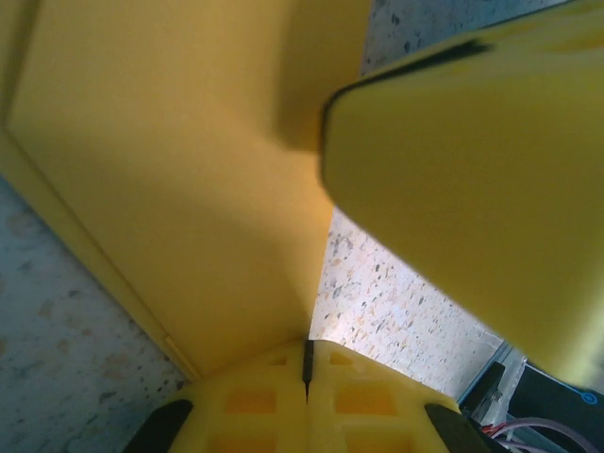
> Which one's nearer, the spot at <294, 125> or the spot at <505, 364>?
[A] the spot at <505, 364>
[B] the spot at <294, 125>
B
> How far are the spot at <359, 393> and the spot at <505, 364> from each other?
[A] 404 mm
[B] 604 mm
A
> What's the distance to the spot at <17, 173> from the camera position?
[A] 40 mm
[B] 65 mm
A
